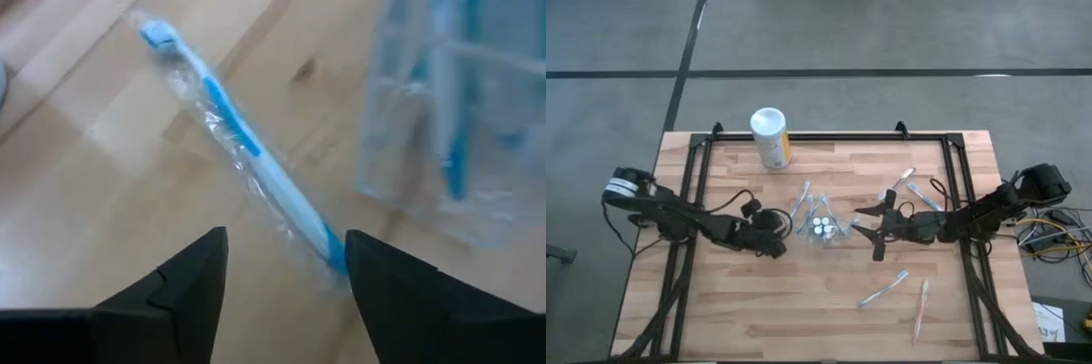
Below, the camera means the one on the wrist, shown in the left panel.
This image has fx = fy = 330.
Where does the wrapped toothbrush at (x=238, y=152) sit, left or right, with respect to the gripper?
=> Looks like left.
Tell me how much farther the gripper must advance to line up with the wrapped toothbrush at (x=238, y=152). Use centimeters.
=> Close to 6 centimeters.
